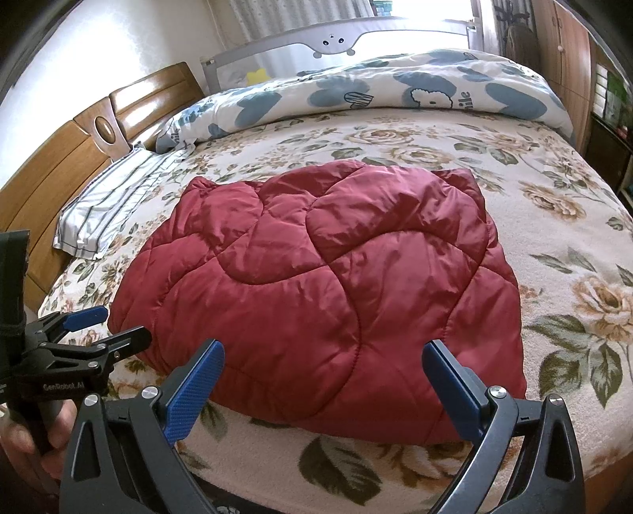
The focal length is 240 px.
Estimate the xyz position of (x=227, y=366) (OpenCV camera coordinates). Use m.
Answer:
(-0.075, 0.076, 0.175)

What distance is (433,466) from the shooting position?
0.476 ft

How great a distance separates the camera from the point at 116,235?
0.622 m

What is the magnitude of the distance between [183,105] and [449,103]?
5.286 feet

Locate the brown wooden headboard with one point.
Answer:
[59, 157]

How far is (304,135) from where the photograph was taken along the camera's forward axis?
0.686 meters

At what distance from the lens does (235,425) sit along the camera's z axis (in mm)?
208

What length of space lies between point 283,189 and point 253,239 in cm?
9.6

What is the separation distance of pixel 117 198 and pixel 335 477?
114.7 cm

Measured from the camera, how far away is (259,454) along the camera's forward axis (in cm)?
18.6

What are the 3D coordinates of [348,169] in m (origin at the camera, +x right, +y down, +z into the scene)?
(0.034, -0.129, 0.287)

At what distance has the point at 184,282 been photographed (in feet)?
0.742

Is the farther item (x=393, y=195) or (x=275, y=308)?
(x=393, y=195)

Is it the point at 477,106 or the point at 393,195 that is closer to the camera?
the point at 393,195

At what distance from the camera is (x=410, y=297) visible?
173mm

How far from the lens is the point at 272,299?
0.621 ft

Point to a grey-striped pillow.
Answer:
[106, 206]

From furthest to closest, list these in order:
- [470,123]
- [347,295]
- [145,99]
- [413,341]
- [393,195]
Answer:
[145,99], [470,123], [393,195], [347,295], [413,341]

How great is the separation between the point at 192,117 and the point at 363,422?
1349 mm
